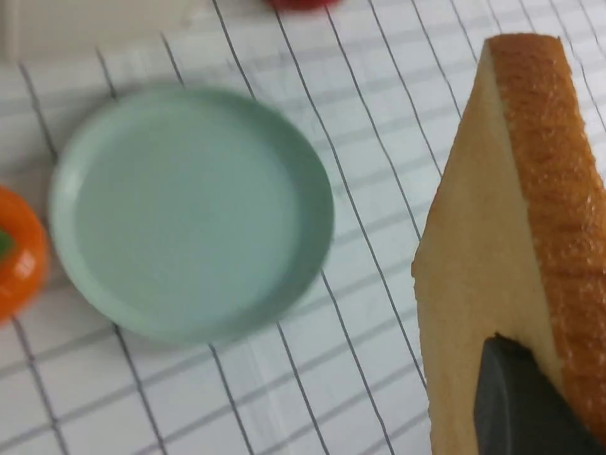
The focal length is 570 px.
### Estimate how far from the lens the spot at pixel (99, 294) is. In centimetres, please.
34.5 cm.

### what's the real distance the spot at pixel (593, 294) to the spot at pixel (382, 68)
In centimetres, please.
43.2 cm.

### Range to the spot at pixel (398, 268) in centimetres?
44.5 cm.

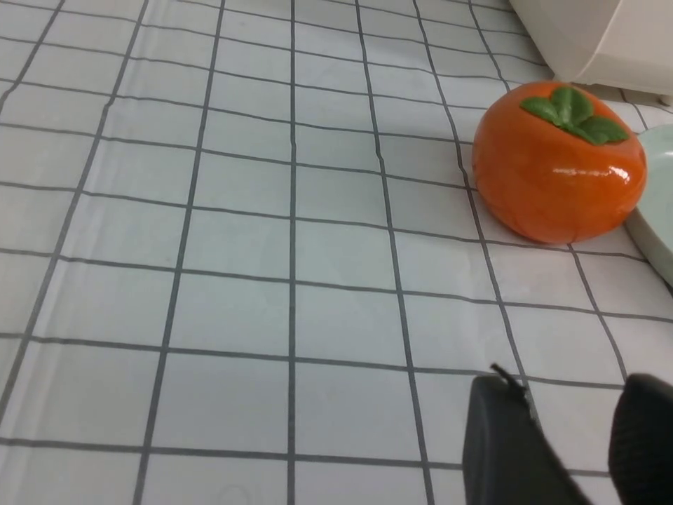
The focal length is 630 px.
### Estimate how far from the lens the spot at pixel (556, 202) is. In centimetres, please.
28.8 cm.

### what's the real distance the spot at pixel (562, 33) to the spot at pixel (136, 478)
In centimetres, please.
37.2 cm.

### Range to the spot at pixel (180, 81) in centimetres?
35.2 cm.

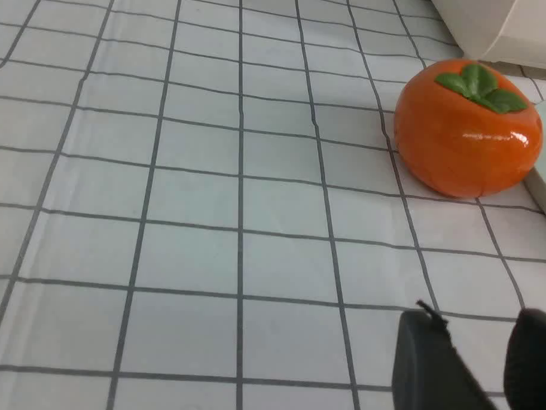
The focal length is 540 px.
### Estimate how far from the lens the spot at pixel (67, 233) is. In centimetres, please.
24.4 cm.

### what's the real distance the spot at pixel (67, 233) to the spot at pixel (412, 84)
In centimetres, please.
19.5 cm.

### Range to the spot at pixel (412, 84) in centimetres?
29.8 cm.

